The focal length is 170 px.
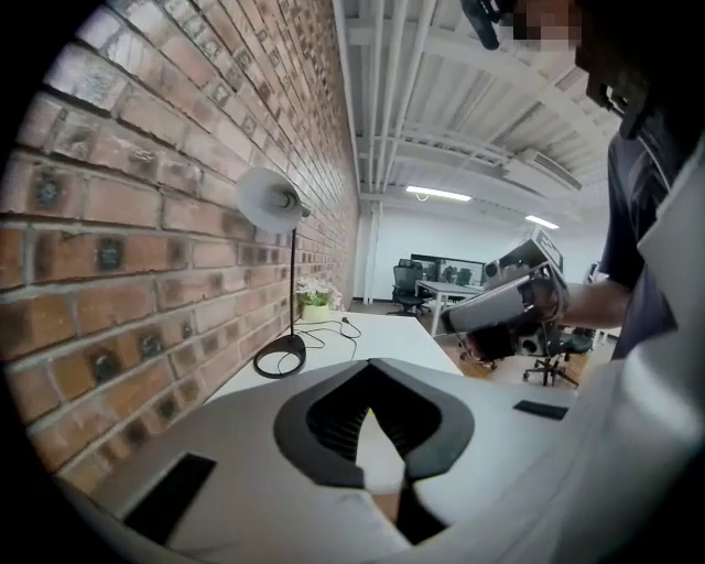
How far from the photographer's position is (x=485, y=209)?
3.374 meters

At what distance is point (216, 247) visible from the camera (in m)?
0.260

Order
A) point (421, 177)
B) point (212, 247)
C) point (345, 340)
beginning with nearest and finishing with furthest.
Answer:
1. point (212, 247)
2. point (345, 340)
3. point (421, 177)

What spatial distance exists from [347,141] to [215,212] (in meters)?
1.627

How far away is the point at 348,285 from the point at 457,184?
301.6 cm

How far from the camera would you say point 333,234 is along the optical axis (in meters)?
1.334

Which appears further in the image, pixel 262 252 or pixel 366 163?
pixel 366 163

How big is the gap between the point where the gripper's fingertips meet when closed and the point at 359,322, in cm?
70.1

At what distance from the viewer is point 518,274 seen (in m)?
0.145

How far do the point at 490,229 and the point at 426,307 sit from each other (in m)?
2.875

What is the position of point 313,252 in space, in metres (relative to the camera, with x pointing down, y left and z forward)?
(-0.128, 0.289, 0.891)

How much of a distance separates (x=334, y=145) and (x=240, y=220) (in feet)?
3.283

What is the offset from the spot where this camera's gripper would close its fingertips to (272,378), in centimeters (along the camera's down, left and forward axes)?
(19.2, 23.0, 22.0)

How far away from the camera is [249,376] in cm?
31.8

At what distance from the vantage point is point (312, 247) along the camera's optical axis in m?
0.861

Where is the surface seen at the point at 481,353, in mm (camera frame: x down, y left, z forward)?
(74, -111, 131)

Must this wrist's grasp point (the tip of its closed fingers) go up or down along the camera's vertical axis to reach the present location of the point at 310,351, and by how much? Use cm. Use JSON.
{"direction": "down", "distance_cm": 18.5}

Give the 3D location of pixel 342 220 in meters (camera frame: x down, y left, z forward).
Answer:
(-0.574, 0.246, 1.672)

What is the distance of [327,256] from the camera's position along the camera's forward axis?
124.5 cm

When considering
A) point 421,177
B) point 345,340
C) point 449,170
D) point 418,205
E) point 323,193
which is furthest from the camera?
point 418,205

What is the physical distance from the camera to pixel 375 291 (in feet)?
13.315

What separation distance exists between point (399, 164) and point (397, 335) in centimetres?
314.2

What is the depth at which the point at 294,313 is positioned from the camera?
0.695 meters

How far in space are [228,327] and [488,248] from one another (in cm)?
514.5

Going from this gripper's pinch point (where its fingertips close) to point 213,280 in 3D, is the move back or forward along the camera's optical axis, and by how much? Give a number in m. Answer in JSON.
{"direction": "forward", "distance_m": 0.149}

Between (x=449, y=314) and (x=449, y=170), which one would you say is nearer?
(x=449, y=314)

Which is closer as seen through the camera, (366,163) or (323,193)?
(323,193)
